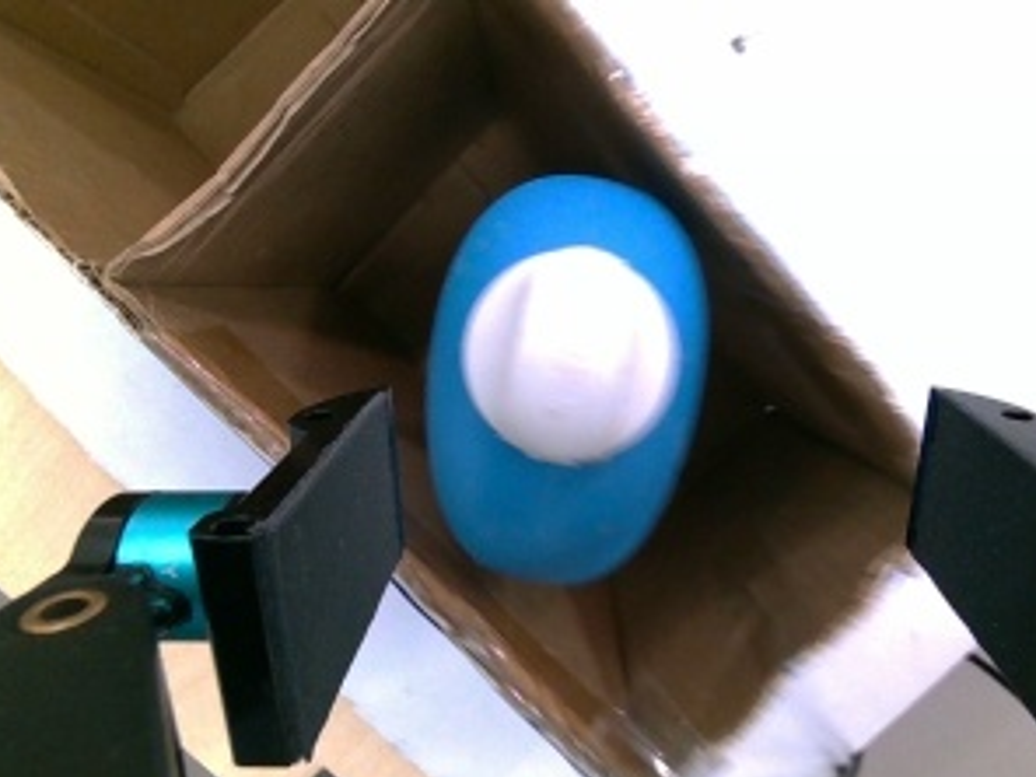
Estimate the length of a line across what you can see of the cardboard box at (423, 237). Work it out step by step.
Actual size ~ 9.7 cm
Opposite edges: (234, 426), (603, 58)
Apparent size = sqrt((603 - 234)**2 + (426 - 58)**2) = 521 px
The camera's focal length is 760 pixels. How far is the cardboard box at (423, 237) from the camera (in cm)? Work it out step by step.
Distance from the camera = focal length * actual size / apparent size = 760 * 9.7 / 521 = 14.1 cm
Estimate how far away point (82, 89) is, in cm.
21.9
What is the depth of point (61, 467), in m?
0.324
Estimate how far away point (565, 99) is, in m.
0.178
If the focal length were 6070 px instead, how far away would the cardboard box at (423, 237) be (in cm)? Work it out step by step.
Distance from the camera = focal length * actual size / apparent size = 6070 * 9.7 / 521 = 113.0 cm
